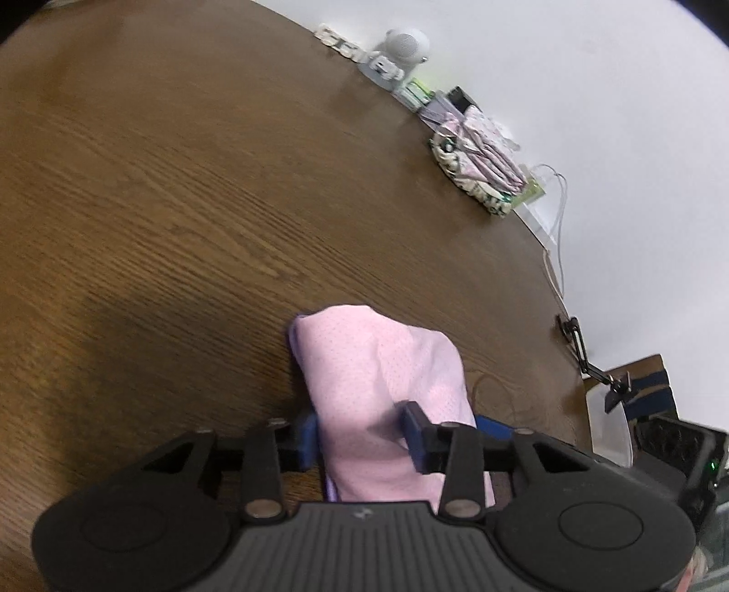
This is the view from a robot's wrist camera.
Q: Relative to the pink garment at (378, 364), how far back does the spot at (370, 85) sit?
A: 11.4 inches
Q: Relative to the spot at (137, 573), how far back does the spot at (215, 398) sit?
A: 4.2 inches
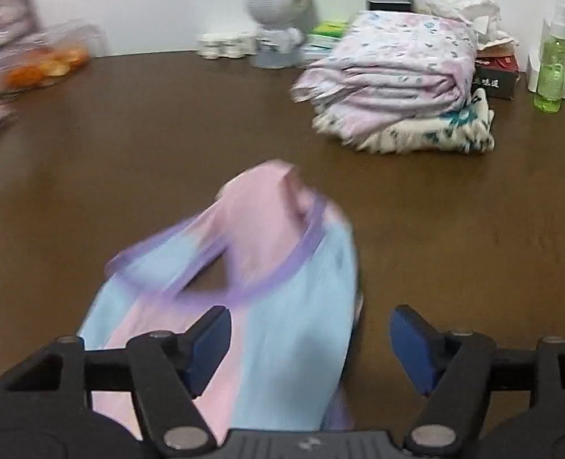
Q: Relative to the spot at (345, 416), how far back does the spot at (131, 131) sit?
A: 10.2 inches
Q: Relative to the spot at (100, 432), how far back does the spot at (237, 63) sit?
A: 20.1 inches
